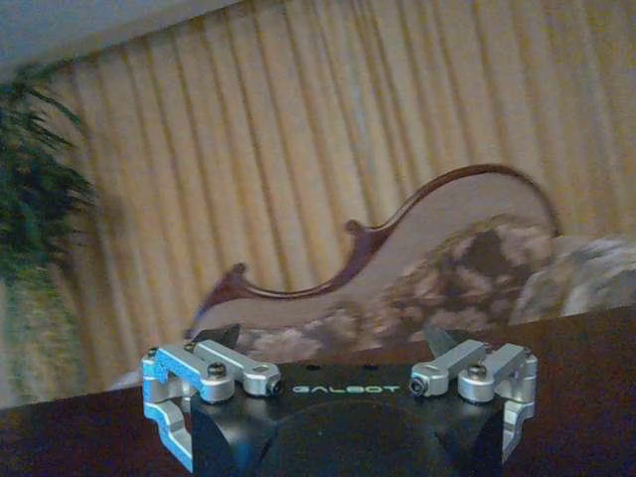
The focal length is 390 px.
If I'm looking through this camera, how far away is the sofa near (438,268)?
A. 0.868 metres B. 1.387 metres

B.

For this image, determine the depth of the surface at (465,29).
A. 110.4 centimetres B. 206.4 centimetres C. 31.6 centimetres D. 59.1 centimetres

B.

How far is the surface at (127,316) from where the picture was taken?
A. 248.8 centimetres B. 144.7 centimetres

A.

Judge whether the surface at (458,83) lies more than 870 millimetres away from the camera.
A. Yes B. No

A.

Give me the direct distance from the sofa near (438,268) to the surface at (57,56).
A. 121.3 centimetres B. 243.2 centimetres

B.

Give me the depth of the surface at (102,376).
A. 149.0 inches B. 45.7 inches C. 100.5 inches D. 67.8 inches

C.

